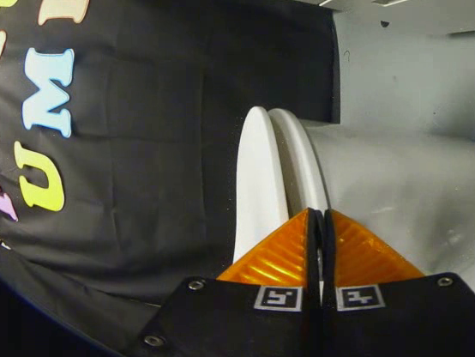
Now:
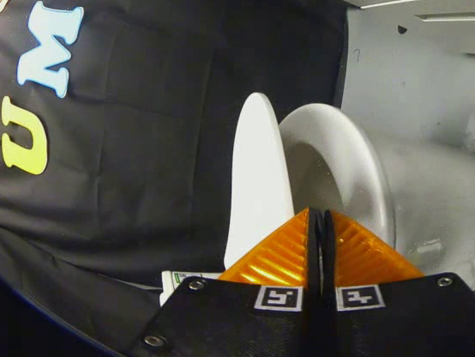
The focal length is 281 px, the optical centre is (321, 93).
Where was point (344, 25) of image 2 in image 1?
[332, 29]
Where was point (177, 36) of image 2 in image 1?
[166, 64]
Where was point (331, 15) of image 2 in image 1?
[318, 22]
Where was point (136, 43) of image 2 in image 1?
[128, 75]
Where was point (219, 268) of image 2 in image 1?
hidden
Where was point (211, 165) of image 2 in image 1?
[220, 185]
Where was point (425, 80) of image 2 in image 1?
[416, 71]
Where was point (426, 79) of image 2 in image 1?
[416, 70]
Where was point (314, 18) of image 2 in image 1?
[299, 27]
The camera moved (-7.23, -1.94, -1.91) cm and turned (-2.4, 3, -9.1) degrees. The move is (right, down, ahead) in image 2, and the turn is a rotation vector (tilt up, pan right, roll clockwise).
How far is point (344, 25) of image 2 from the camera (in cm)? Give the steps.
Same point in image 1: (332, 29)
Lens distortion: too large to triangulate
Depth by eye ~ 128.7 cm
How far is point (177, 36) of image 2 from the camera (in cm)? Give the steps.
Same point in image 1: (166, 64)
Lens distortion: too large to triangulate
Depth by eye ~ 93.0 cm
